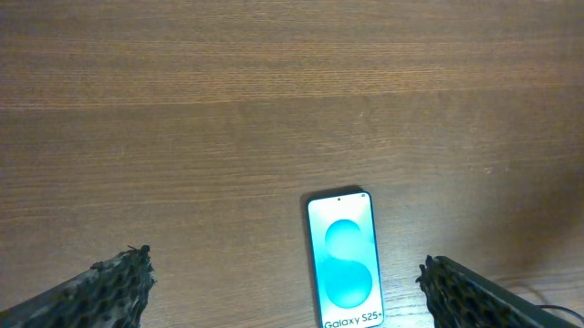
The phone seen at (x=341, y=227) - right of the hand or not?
yep
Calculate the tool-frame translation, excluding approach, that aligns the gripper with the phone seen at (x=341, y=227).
5.5 centimetres to the right, then 13.5 centimetres down
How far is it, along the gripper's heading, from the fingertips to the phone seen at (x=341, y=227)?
around 19.4 centimetres
